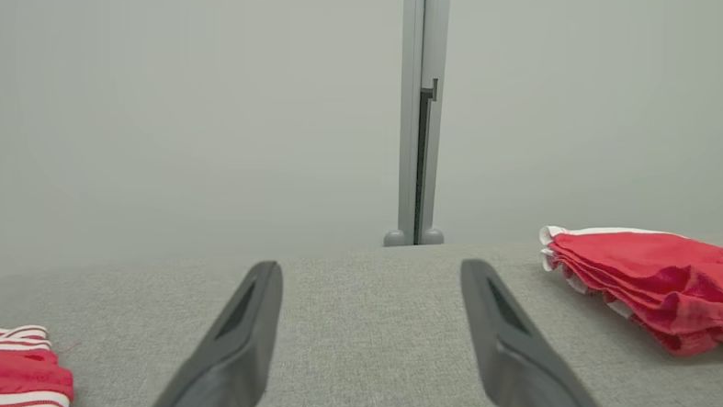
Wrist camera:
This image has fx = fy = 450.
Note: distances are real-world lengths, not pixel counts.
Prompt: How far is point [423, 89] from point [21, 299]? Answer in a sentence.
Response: Measured in 3D, the distance from point [423, 89] to point [21, 299] is 61.8 centimeters.

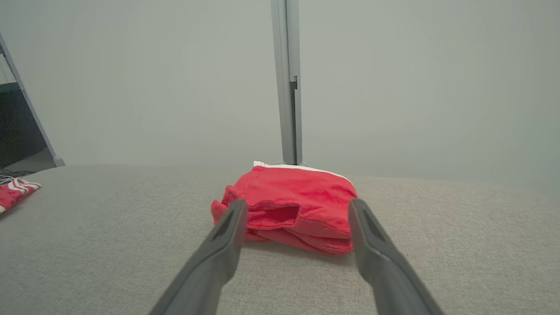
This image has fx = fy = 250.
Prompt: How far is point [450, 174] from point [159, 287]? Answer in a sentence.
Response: Measured in 3D, the distance from point [450, 174] to point [159, 287] is 78.6 centimeters.

